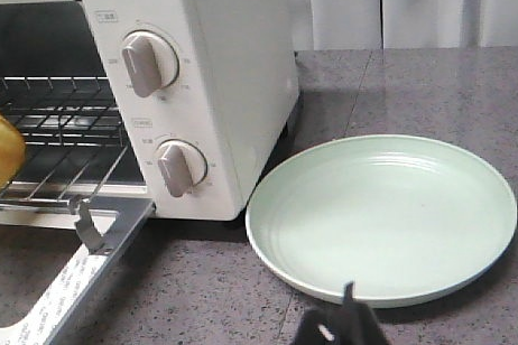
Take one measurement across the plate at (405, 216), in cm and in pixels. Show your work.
Physical size ~ 18.8 cm
Edge pixels: (246, 221), (516, 221)
Size in the image = 516 - 246 = 270 px
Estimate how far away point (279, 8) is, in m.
0.478
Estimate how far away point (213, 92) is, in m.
0.348
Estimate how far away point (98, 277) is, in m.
0.350
